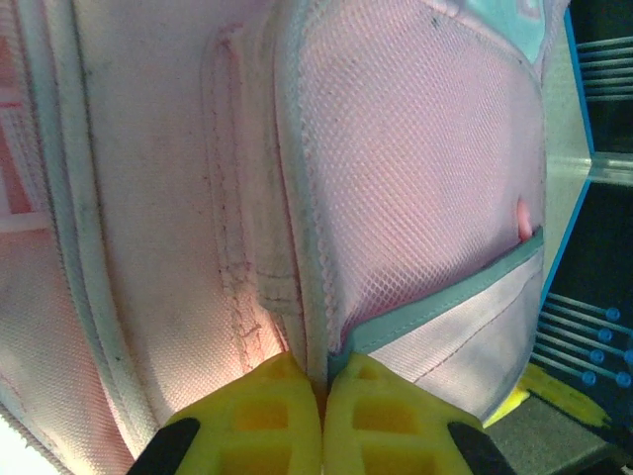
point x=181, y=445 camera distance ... 5.6 cm
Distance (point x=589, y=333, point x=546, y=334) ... 6.3 cm
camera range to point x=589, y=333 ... 62.8 cm
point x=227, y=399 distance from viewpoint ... 6.9 cm
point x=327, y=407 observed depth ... 6.6 cm
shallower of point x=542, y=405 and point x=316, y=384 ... Point x=316, y=384
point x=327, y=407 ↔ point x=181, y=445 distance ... 2.4 cm
